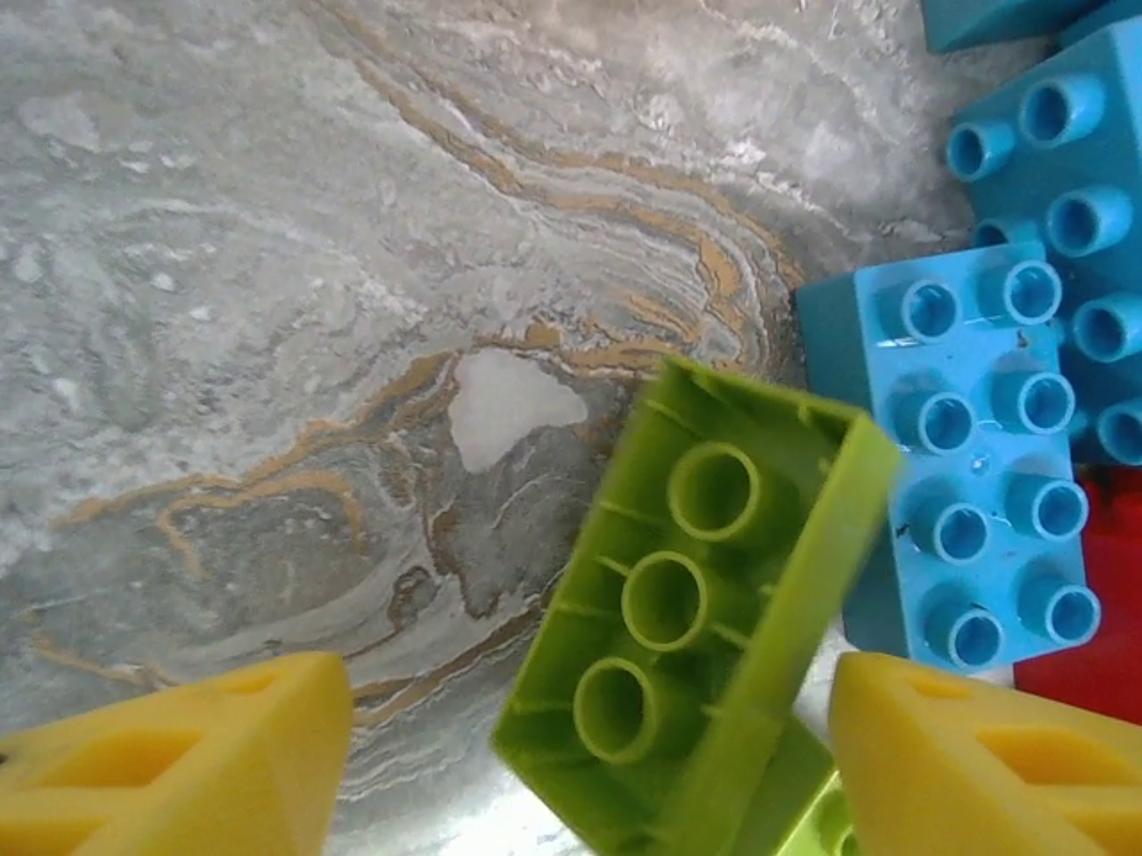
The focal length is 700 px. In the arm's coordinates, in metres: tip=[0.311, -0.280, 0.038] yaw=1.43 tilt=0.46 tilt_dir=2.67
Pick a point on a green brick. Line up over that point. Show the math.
Green brick: pixel (736, 518)
Going straight down, the gripper lands at: (587, 687)
Gap right in the picture: about 0.021 m
Gap up in the picture: about 0.022 m
Picture right, in the arm's axes = (cos(yaw), sin(yaw)) = (cos(1.43), sin(1.43)) = (0.140, 0.990)
Picture up, in the arm's axes = (-sin(yaw), cos(yaw)) = (-0.990, 0.140)
Move = gap right * picture right + gap up * picture up = 0.021 * (0.140, 0.990) + 0.022 * (-0.990, 0.140) = (-0.019, 0.024) m
Target = tip + move = (0.311, -0.280) + (-0.019, 0.024) = (0.292, -0.256) m
Length of the move = sqrt((-0.019)^2 + 0.024^2) = 0.031 m
Lined up before the move (within 0.02 m)? 0.031 >= 0.02, so no
